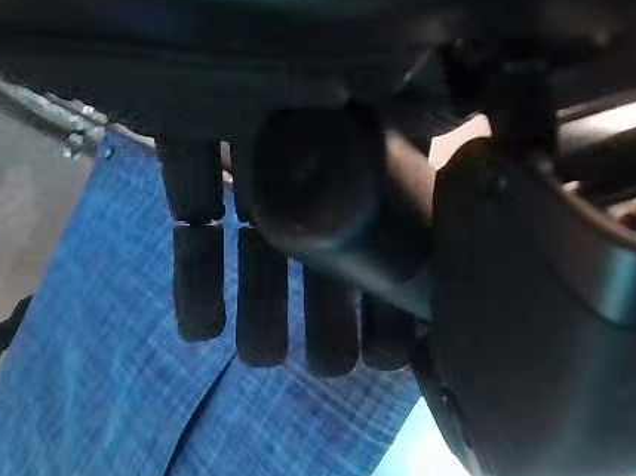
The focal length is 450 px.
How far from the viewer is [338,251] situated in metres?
0.068

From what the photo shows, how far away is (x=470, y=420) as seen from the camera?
77 millimetres

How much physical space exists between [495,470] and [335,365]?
0.060 meters

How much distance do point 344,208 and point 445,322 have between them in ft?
0.090

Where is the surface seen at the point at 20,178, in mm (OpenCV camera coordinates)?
(-467, -92, 712)

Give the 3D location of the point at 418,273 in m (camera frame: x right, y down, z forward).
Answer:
(0.017, 0.006, 0.076)

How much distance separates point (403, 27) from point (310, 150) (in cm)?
2.2

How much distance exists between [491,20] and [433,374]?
2.56 inches

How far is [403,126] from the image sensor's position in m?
0.076

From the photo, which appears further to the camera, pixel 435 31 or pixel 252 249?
pixel 252 249

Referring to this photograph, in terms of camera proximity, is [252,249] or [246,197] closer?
[246,197]

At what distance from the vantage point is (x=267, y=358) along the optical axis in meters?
0.128

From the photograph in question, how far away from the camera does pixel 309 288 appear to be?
125 millimetres

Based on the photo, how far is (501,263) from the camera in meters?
0.062

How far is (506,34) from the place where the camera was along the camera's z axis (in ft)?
0.179

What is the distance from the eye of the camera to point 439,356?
8.1 cm
